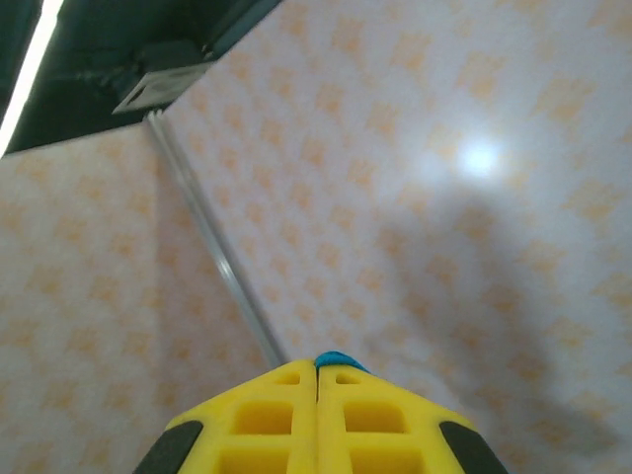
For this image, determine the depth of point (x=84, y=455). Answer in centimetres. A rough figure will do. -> ~65 centimeters
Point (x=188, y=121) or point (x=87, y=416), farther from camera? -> point (x=188, y=121)
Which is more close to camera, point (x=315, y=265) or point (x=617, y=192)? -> point (x=617, y=192)
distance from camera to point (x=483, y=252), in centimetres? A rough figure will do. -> ~55 centimeters
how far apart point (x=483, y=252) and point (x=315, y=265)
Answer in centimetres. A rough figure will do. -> ~33 centimeters
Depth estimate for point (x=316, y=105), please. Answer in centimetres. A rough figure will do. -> ~61 centimeters
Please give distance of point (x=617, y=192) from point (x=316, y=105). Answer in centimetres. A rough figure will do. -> ~42 centimeters
